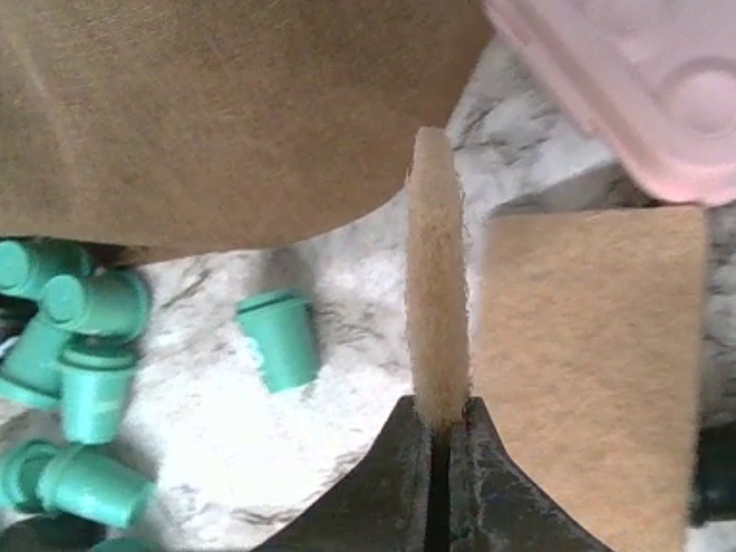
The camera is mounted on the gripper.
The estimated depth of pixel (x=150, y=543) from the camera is 37 centimeters.
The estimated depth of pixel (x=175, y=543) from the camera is 37 centimeters.
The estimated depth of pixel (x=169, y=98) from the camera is 27 centimeters.
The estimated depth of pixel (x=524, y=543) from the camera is 7 centimeters.
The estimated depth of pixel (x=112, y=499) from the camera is 36 centimeters.
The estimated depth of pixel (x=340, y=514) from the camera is 9 centimeters.
